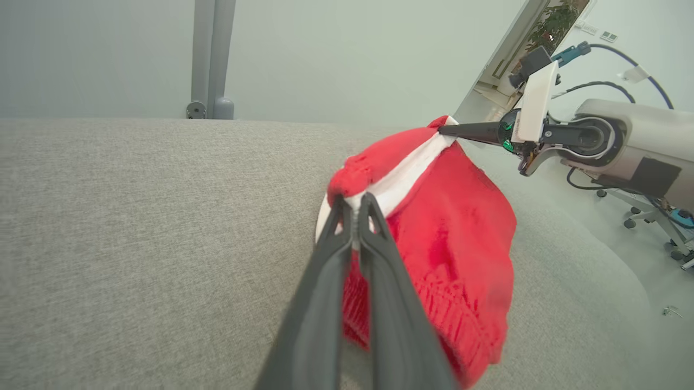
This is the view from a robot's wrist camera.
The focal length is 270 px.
* **pixel (116, 58) depth estimate:** 0.427 metres.
* **depth at pixel (53, 239):** 0.131 metres.
* **camera proximity pixel (169, 176) vs pixel (294, 157):** Pixel (169, 176).
* **pixel (118, 15) camera depth:** 0.395 metres.
* **pixel (169, 309) distance to camera:** 0.128 metres.
* **range pixel (107, 67) to pixel (53, 239):** 0.448 metres.
* **3D distance between pixel (169, 309) and pixel (169, 176):** 0.105 metres.
